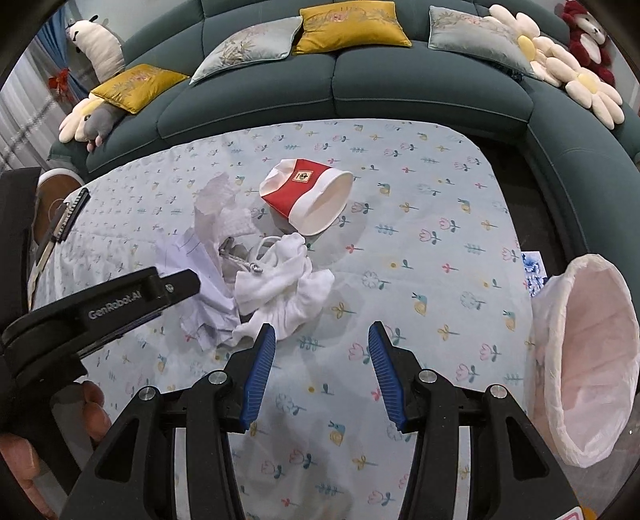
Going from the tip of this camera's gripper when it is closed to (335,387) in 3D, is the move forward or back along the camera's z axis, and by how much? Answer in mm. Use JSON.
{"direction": "forward", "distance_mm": 60}

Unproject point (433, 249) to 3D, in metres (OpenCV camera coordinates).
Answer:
(0.112, -0.020, 0.229)

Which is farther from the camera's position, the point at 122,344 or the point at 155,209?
the point at 155,209

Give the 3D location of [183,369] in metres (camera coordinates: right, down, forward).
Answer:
(-0.143, 0.104, 0.212)

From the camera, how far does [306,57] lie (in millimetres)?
632

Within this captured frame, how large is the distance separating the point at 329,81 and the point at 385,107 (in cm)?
18.9

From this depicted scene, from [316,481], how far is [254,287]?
17.8 cm

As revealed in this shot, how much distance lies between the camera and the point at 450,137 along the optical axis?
30.1cm

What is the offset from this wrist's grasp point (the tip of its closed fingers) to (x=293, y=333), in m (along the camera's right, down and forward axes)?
(-0.026, 0.022, 0.086)

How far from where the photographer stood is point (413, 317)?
205mm

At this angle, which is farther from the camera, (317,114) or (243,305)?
(317,114)

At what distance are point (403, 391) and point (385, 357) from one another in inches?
0.83

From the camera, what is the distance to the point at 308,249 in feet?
0.820

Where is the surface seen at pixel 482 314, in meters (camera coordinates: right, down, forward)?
(0.149, 0.043, 0.193)

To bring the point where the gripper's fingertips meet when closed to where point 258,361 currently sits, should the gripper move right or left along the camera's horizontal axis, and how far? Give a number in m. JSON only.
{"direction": "left", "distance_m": 0.026}

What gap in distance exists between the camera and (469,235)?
0.751 feet

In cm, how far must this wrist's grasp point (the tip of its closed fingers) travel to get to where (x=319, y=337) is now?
8.5

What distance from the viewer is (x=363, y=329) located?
0.207 metres

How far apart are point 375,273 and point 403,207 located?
86mm

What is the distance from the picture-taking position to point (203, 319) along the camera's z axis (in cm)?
20.4

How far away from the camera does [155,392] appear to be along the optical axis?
62mm

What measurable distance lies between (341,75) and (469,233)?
0.662 meters

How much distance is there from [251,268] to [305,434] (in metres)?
0.149

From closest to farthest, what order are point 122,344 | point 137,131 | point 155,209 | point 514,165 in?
point 122,344 < point 155,209 < point 137,131 < point 514,165

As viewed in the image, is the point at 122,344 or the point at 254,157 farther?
the point at 254,157

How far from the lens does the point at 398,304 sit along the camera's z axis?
8.34 inches

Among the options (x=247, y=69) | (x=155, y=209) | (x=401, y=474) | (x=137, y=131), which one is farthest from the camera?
(x=137, y=131)
